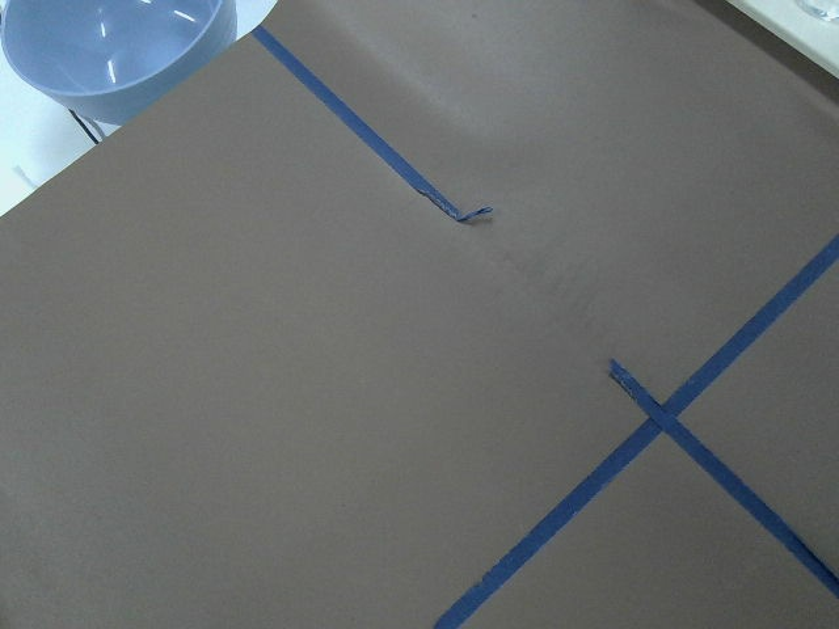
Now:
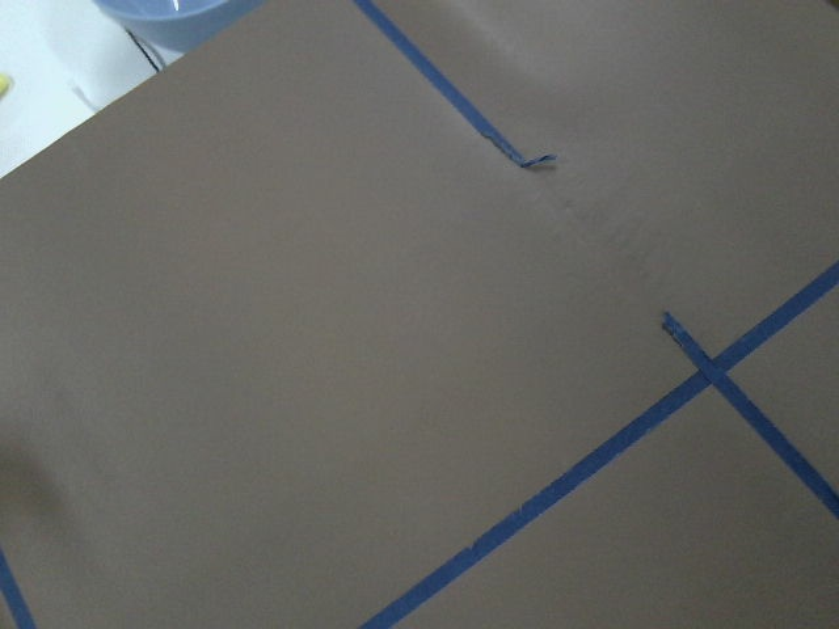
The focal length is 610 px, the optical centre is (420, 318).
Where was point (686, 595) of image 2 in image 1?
out of view
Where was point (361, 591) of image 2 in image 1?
out of view
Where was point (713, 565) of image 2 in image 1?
out of view
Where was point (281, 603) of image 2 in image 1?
out of view
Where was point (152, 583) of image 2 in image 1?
out of view
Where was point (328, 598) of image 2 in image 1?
out of view
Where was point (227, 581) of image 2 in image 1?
out of view
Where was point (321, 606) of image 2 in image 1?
out of view
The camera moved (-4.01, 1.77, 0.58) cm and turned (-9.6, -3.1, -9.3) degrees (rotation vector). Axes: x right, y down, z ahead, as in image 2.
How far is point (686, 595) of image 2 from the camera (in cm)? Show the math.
Same point in image 1: out of view, so can't triangulate
Depth by eye ≈ 31.1 cm
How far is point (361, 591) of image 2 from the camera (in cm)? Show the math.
Same point in image 1: out of view, so can't triangulate
Depth by eye ≈ 33.2 cm
